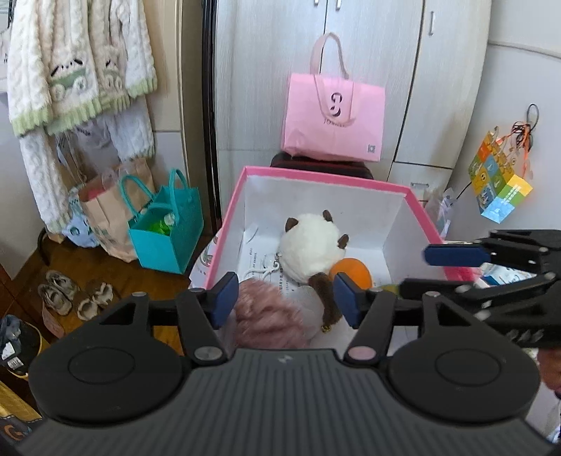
The spot at pixel (477, 84) has a depth from the camera of 75 centimetres.
The spot at pixel (59, 219) has a depth from the camera of 58 centimetres.
The spot at pixel (237, 122) has a depth from the camera of 87 centimetres.
The spot at pixel (340, 178) has a depth from the camera of 29 centimetres.
The spot at pixel (106, 291) has a depth from the camera of 89 centimetres.
The spot at pixel (134, 326) has a depth from the camera of 7 centimetres.
The spot at pixel (372, 307) has a depth from the camera of 9 centimetres.
The segment joining the spot at pixel (237, 122) and the spot at pixel (106, 291) has a length of 88 centimetres.
